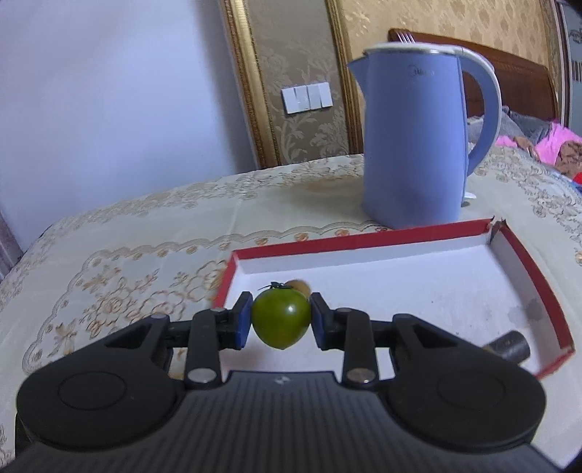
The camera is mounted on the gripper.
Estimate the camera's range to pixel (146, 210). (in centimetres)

53.6

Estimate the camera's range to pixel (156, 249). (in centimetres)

39.7

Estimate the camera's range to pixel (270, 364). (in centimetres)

21.0

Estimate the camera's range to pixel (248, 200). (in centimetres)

47.0

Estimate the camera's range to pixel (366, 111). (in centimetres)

30.6

